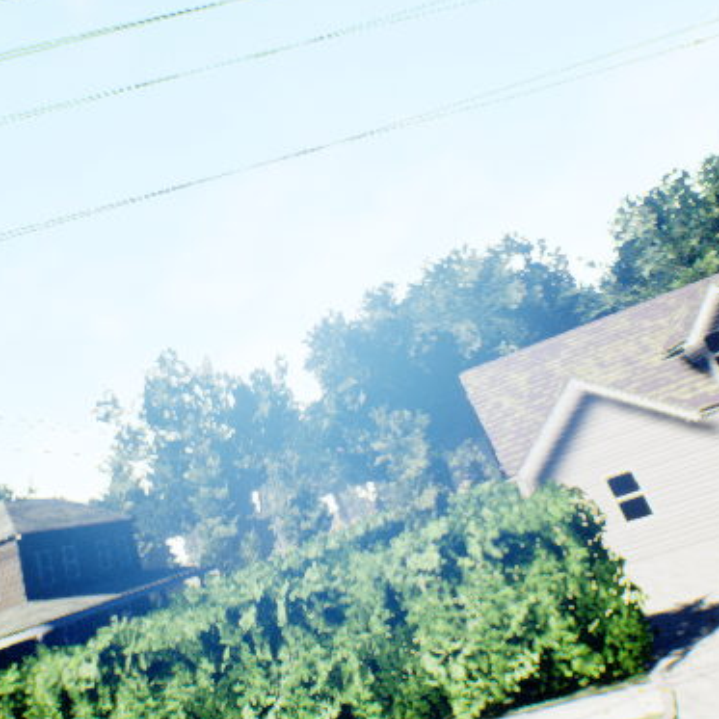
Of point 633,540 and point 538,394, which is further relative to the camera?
point 538,394

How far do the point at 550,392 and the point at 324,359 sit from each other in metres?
38.8

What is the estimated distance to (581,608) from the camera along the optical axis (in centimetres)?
1174

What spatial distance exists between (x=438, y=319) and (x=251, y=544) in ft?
106

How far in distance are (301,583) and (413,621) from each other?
226 centimetres

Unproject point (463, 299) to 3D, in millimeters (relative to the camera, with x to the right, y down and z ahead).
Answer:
(11113, -7027, 71450)

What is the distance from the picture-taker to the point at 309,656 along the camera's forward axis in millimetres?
12201

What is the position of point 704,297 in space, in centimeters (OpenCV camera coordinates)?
(1067, -210, 2130)

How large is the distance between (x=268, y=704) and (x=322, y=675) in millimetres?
1294

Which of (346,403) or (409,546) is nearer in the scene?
(409,546)

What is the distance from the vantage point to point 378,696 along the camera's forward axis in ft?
40.2

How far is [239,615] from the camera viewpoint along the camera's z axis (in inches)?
502

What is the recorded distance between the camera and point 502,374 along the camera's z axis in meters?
26.5

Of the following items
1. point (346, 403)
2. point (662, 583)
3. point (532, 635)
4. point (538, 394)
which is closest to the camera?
point (532, 635)

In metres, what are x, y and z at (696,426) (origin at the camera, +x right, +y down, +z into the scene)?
(10.15, 1.92, 21.17)

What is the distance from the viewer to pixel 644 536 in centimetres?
2095

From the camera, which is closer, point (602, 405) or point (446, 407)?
point (602, 405)

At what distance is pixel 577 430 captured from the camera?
21.7 m

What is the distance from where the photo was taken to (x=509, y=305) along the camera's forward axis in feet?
223

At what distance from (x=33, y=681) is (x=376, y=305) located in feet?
171

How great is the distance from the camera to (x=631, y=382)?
76.0 ft

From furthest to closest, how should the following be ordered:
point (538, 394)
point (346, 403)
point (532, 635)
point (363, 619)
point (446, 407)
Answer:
point (446, 407) > point (346, 403) > point (538, 394) > point (363, 619) > point (532, 635)

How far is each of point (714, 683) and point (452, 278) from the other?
67483 millimetres
